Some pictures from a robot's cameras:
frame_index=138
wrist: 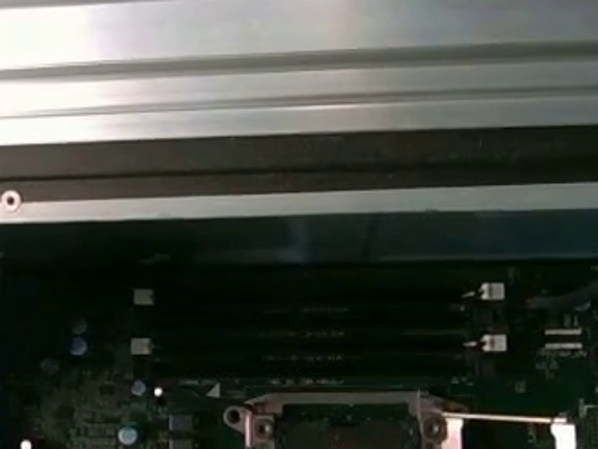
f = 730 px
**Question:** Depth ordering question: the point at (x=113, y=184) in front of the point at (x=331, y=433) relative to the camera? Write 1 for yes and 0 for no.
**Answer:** 1

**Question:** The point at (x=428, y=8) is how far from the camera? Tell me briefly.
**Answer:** 0.354 m, roughly.

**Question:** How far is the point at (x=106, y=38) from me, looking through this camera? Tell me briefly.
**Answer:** Somewhere near 0.359 m.

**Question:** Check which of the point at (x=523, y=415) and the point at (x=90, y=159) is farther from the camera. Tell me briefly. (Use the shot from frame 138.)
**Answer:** The point at (x=523, y=415).

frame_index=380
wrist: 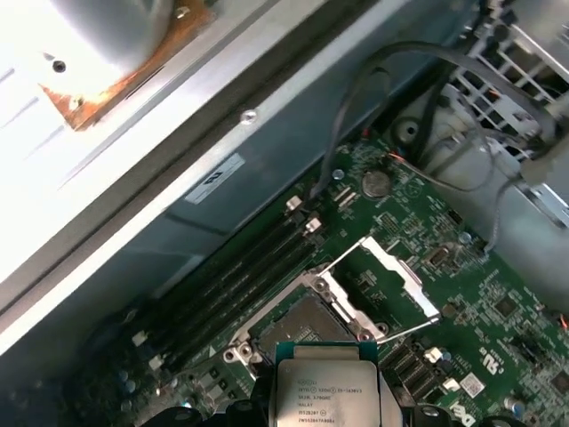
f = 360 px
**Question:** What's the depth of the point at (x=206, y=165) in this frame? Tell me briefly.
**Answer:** 0.116 m from the camera.

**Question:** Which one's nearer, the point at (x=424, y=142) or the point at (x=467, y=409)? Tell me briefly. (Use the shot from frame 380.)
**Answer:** Closer: the point at (x=467, y=409)

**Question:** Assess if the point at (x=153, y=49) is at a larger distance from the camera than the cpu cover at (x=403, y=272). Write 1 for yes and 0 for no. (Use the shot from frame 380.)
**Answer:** 1

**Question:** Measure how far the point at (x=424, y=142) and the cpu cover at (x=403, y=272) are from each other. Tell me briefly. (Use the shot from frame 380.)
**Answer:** Roughly 0.103 m in a straight line.

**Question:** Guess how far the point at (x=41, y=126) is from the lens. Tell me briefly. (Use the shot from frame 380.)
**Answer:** Around 0.312 m.

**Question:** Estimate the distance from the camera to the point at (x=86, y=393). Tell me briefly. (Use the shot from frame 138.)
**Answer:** It's 0.305 m away.

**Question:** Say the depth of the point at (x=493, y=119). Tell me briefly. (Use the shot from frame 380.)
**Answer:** 0.249 m, roughly.

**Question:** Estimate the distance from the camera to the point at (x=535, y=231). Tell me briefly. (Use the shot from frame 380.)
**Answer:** Maybe 0.260 m.

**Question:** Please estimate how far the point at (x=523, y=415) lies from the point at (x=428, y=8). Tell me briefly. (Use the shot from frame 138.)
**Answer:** approx 0.193 m

